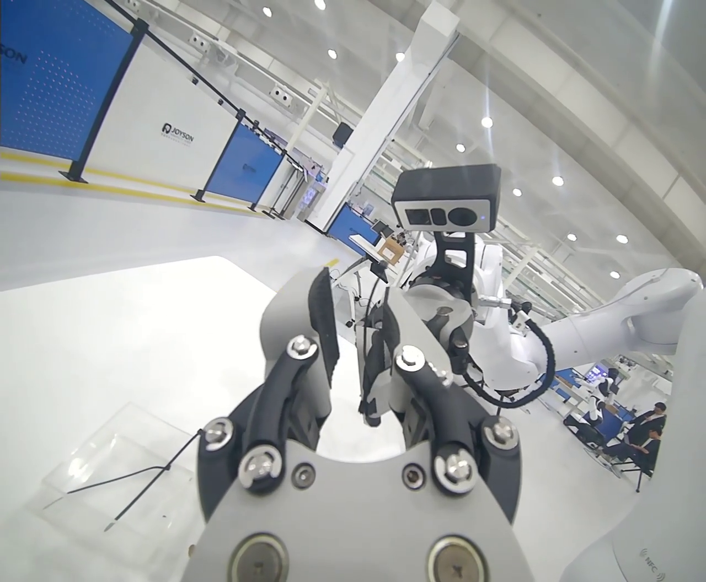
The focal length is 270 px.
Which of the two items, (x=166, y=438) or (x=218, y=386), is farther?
(x=218, y=386)

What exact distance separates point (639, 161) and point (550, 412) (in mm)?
4507

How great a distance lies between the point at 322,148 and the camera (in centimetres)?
564.0

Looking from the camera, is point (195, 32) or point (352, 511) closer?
point (352, 511)

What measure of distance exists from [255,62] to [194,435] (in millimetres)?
6513

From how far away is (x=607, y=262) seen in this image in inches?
209.61

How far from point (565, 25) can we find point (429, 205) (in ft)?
17.384

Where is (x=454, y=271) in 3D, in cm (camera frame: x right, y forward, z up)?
(8.7, 24.0, 1.8)

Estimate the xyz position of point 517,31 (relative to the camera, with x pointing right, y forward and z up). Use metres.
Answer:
(2.331, 3.539, 3.845)

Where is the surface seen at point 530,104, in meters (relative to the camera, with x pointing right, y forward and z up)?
(2.957, 4.332, 3.236)

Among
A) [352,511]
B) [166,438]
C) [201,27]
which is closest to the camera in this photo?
[352,511]

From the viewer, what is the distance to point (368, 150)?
4.813m

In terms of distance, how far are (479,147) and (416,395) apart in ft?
20.584

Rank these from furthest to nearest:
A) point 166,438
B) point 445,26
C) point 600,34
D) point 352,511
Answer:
point 445,26
point 600,34
point 166,438
point 352,511

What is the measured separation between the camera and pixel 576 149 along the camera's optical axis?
448.6cm

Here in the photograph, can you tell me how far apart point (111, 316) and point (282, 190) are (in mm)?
4581

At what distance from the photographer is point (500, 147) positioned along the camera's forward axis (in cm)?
498.5

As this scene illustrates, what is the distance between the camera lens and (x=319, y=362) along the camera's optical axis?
8.4cm

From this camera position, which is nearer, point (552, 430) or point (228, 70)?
point (552, 430)

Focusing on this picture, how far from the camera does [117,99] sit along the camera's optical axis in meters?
1.662

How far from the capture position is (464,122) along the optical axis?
4975 millimetres

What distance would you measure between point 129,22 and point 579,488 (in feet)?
17.980

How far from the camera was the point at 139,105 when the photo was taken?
1.819 m
